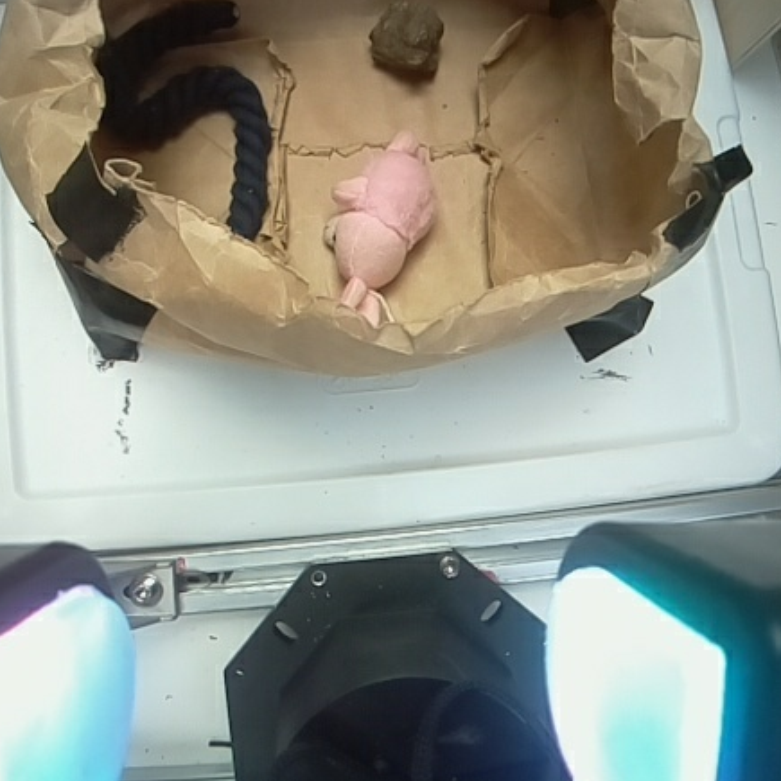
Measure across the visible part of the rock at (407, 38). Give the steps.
True span: about 3.5 cm
Endpoints: (370, 32), (441, 44)
Span in pixels = sqrt((441 - 370)^2 + (44 - 32)^2) = 72 px
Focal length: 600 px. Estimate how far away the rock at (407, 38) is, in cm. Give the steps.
Depth = focal length * true span / span in pixels = 600 * 3.5 / 72 = 29.2 cm
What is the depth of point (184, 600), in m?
0.277
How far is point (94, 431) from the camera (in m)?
0.290
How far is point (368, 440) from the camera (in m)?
0.285
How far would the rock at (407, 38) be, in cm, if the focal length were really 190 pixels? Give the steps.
Depth = focal length * true span / span in pixels = 190 * 3.5 / 72 = 9.2 cm
